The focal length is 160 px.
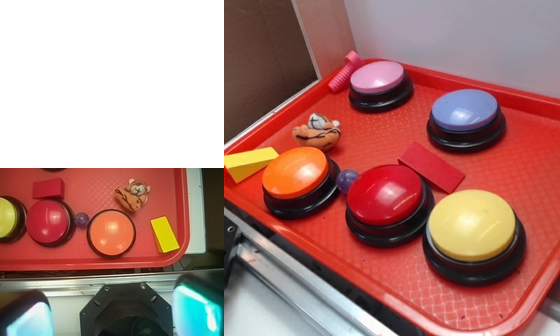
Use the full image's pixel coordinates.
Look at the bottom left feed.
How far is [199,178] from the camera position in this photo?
304mm

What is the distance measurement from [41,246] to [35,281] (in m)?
0.06

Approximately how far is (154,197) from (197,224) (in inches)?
3.82

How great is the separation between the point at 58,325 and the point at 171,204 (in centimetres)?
30.6

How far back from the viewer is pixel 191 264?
0.33 m

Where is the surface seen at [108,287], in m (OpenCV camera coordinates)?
(-0.005, 0.059, 0.276)

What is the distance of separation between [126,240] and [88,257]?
78 millimetres

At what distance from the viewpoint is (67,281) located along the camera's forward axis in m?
0.29

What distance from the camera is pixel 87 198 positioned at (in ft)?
0.98

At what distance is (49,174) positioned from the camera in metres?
0.30

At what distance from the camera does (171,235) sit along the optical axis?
11.15 inches

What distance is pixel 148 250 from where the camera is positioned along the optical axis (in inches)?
11.89

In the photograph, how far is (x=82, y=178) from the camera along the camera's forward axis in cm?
29.8

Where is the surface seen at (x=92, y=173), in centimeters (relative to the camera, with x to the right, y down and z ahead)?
(-3.7, -14.8, 29.8)
